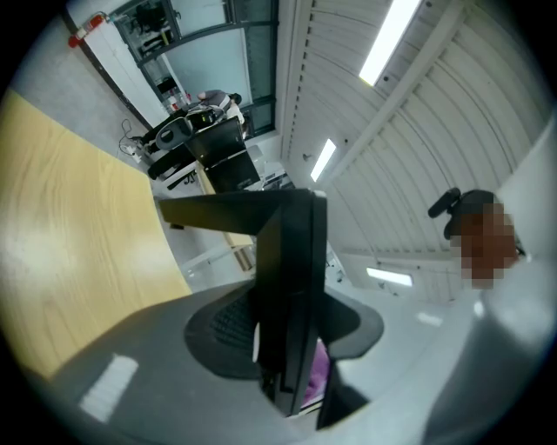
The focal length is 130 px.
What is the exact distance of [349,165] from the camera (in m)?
1.982

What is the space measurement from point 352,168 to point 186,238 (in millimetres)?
2703

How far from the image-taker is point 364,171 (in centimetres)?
176.7

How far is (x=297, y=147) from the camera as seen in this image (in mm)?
3236

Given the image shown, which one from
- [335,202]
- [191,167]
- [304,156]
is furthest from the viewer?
[335,202]

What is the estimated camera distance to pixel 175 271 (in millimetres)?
314

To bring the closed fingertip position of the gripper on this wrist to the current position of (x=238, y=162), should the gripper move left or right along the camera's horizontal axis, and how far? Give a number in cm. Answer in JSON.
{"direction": "left", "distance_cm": 39.6}

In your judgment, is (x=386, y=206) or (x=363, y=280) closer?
(x=386, y=206)

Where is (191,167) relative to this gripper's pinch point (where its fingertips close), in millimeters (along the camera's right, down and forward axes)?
(-877, -566, 994)

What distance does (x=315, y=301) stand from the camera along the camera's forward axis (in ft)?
0.218

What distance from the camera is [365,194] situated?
1.952 m

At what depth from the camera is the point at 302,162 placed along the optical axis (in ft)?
11.325

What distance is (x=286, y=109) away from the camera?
95.16 inches

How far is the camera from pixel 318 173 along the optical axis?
7.910 feet

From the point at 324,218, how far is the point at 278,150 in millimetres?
4224

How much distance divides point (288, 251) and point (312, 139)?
306.9cm

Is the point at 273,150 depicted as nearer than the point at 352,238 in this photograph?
No

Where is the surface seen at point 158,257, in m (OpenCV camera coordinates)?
(-0.328, 0.106, 0.276)

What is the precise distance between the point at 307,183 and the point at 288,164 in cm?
102.9

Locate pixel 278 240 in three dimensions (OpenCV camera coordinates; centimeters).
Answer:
(0.0, 1.1, 6.9)

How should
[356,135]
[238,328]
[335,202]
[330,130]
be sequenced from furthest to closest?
[335,202] → [330,130] → [356,135] → [238,328]

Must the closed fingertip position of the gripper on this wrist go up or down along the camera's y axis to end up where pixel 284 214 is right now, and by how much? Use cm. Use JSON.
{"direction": "up", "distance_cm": 5.6}

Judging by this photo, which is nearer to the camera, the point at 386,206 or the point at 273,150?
the point at 386,206

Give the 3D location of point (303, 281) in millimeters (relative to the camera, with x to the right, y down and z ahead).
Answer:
(13, 34, 67)

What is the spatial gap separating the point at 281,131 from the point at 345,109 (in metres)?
1.958

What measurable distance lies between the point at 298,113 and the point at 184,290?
3.332 m

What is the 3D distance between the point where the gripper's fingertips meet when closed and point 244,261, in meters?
3.260
